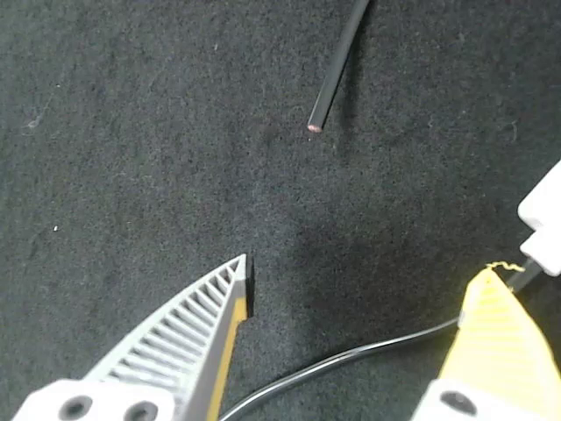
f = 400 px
**the depth at point column 33, row 71? A rough figure will do.**
0.19 m

**How far apart, point to point, are point column 56, row 122 and point column 521, row 128? A rough figure will do.**
0.18 m

**Checking: how far is point column 436, row 265 from point column 33, row 71? A rough figure will do.**
0.19 m

**Between point column 521, row 128 and point column 56, row 122, what's closest to the camera?**
Point column 521, row 128

